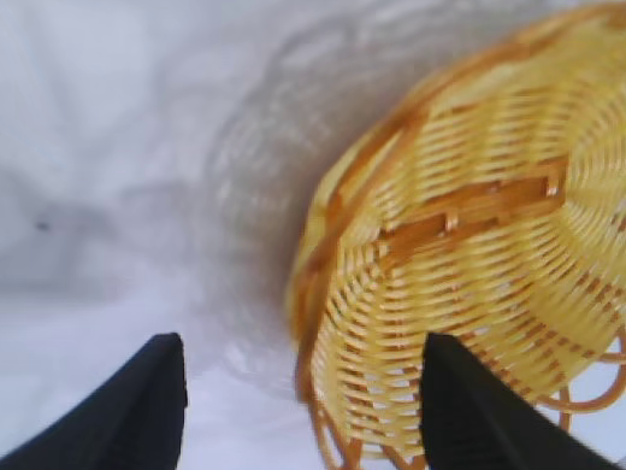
Find the depth of pixel column 572, row 227. In centimetres, please. Format: JSON
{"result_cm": 22.0}
Find the depth of the basket @ column 517, row 242. In centimetres, please. Format: JSON
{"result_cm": 21.4}
Find the depth of pixel column 447, row 221. In centimetres, please. Format: JSON
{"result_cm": 19.5}
Find the depth of pixel column 70, row 25. In centimetres, please. Format: JSON
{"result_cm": 12.9}
Find the depth of pixel column 503, row 466. In centimetres, please. Format: JSON
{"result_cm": 8.2}
Find the depth of pixel column 78, row 140. In centimetres, please. Format: JSON
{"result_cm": 13.7}
